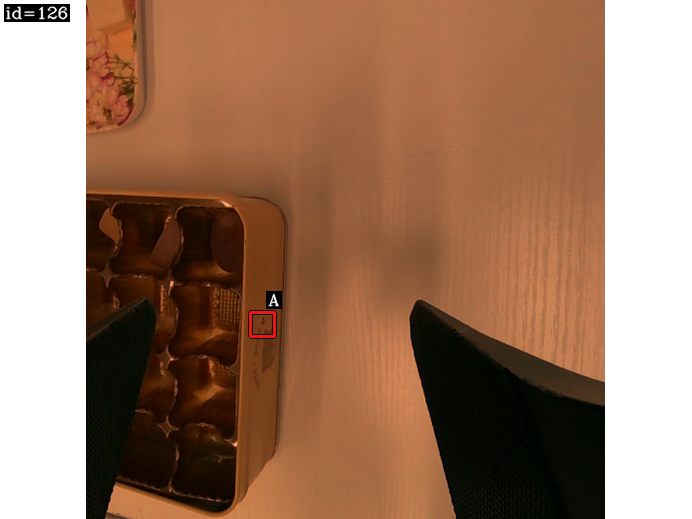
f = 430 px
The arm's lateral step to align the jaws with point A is 0.012 meters to the left.
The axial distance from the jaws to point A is 0.043 meters.
